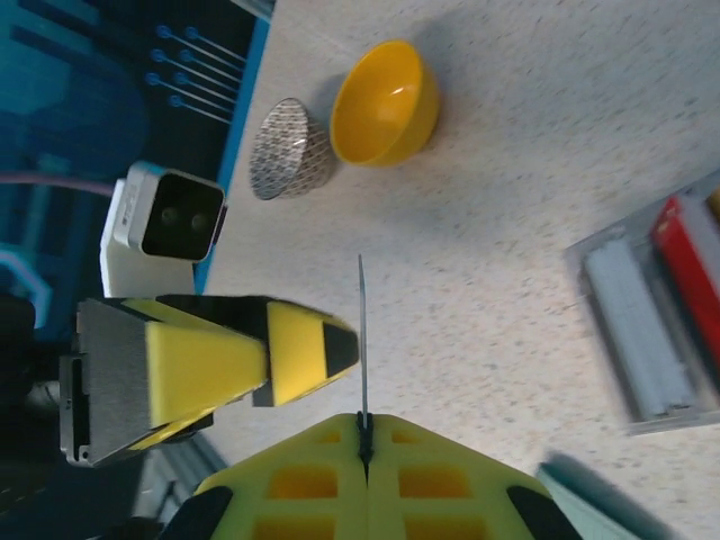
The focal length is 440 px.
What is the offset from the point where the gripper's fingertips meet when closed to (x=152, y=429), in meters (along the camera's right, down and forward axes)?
(-0.070, 0.016, 0.050)

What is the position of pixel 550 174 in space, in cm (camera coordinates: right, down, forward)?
(13.6, -7.2, 31.6)

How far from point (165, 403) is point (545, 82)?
333mm

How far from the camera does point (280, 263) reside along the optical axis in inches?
22.02

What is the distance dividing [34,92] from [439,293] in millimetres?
618

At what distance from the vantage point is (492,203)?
13.67 inches

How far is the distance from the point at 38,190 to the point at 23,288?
144mm

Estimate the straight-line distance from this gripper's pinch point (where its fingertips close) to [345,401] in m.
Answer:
0.353

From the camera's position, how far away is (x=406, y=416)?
0.375 metres

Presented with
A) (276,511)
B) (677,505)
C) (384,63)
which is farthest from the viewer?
(384,63)

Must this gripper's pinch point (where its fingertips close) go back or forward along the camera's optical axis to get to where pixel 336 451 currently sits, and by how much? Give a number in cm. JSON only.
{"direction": "back", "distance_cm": 1.9}

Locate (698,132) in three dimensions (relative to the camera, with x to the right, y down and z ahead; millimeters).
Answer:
(196, -83, 254)

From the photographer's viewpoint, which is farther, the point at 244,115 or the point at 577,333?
the point at 244,115

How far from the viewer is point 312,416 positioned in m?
0.466

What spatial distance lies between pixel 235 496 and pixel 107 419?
116 millimetres

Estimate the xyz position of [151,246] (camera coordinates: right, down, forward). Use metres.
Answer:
(-0.099, -0.013, 0.207)

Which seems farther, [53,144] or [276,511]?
[53,144]

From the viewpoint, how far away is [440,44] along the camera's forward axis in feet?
1.367

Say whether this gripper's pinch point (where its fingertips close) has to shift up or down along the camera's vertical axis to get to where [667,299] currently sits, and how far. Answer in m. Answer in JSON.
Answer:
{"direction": "up", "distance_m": 0.022}

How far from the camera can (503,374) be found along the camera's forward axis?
31.8cm

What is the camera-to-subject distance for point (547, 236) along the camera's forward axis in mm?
310

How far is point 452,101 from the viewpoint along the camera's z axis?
393 mm

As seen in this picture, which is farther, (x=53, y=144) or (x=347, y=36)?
(x=53, y=144)

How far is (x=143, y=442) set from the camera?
0.155 m

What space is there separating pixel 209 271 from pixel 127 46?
14.05 inches

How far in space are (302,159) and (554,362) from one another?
0.985 ft

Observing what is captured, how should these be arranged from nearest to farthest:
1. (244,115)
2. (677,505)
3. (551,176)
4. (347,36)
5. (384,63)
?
(677,505) → (551,176) → (384,63) → (347,36) → (244,115)
